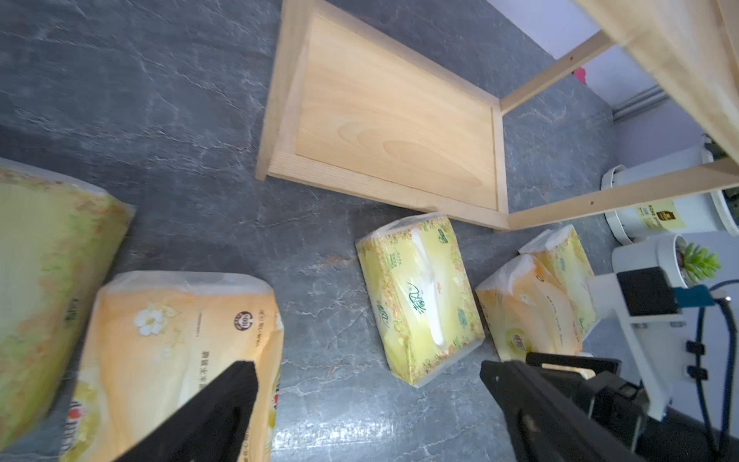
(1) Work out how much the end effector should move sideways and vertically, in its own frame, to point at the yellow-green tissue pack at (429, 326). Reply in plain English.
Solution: To center the yellow-green tissue pack at (429, 326) on the tool axis, the gripper moves 5.1 centimeters to the right and 9.1 centimeters down.
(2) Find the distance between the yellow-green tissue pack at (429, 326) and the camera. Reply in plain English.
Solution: The z-distance from the camera to the yellow-green tissue pack at (429, 326) is 23.2 centimeters.
